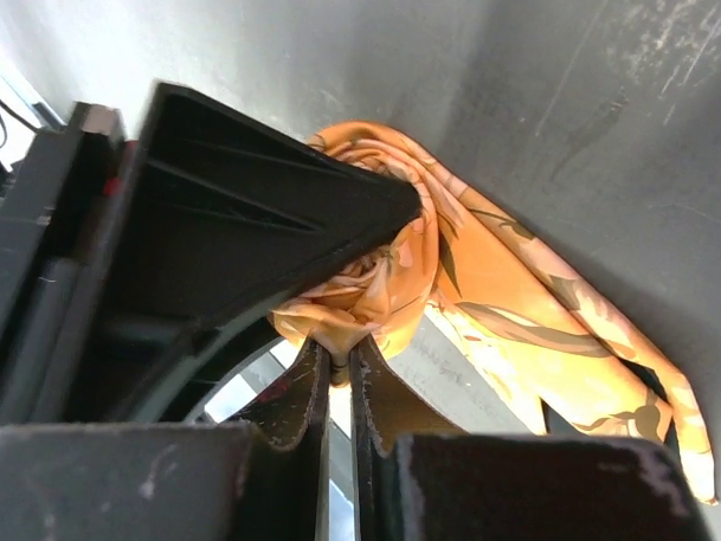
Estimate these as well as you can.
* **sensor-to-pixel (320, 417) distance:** 8.1 centimeters
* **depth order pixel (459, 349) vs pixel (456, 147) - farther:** pixel (459, 349)
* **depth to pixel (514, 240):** 13.1 centimeters
